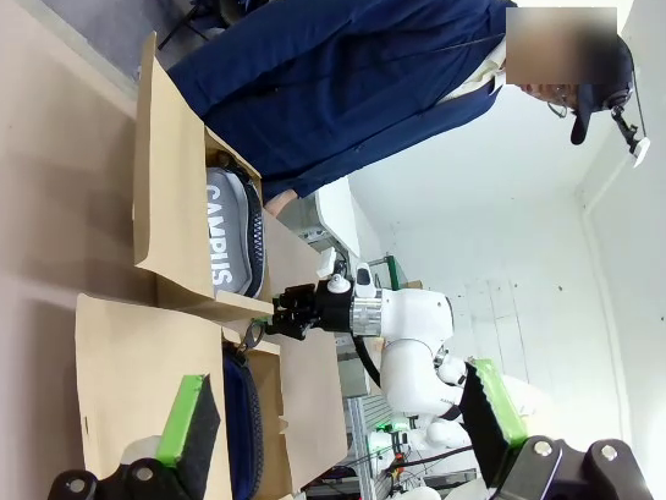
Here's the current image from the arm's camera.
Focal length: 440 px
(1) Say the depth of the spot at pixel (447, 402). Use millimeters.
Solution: 722
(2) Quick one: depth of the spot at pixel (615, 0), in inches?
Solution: 83.9
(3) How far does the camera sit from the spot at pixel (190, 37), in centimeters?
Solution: 220.9
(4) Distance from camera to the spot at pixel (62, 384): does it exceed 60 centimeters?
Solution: no
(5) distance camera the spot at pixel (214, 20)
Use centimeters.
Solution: 218.0
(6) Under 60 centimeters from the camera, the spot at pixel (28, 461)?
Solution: yes
